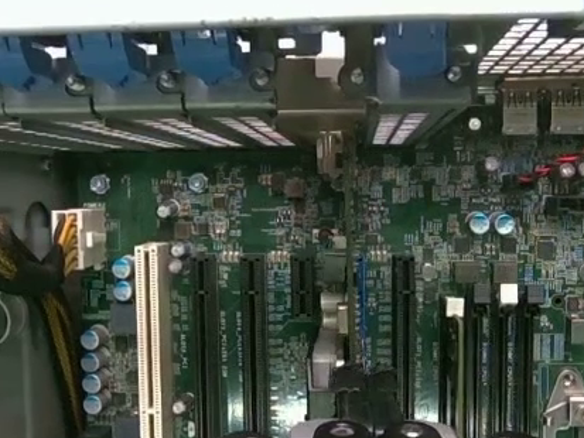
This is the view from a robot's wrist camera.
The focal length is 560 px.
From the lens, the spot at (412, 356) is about 21.7 cm away.
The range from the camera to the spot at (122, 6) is 8.0 cm.
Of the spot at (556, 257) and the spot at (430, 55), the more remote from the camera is the spot at (556, 257).
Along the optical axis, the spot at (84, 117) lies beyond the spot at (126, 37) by 2.2 cm.
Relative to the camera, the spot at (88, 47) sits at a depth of 11.0 cm.
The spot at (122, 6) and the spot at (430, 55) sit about 5.6 cm from each other.
